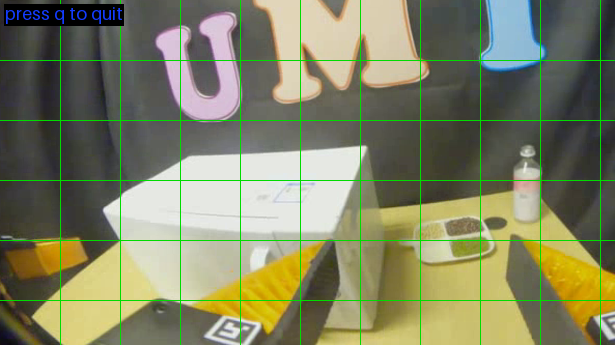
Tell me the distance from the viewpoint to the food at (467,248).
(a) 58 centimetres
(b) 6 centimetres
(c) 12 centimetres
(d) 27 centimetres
(a) 58 centimetres
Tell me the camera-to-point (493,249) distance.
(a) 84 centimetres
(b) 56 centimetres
(b) 56 centimetres
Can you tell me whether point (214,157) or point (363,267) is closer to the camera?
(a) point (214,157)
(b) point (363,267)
(b) point (363,267)
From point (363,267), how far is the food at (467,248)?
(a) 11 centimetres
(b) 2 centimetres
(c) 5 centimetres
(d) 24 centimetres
(d) 24 centimetres
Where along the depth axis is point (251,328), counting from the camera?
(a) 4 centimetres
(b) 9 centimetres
(b) 9 centimetres
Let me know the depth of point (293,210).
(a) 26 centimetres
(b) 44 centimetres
(b) 44 centimetres
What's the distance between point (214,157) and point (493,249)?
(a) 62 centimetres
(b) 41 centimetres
(a) 62 centimetres
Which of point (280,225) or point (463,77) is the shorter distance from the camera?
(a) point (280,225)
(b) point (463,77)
(a) point (280,225)
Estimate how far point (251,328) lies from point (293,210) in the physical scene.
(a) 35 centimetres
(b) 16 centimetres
(a) 35 centimetres
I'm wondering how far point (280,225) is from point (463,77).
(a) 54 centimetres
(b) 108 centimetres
(a) 54 centimetres
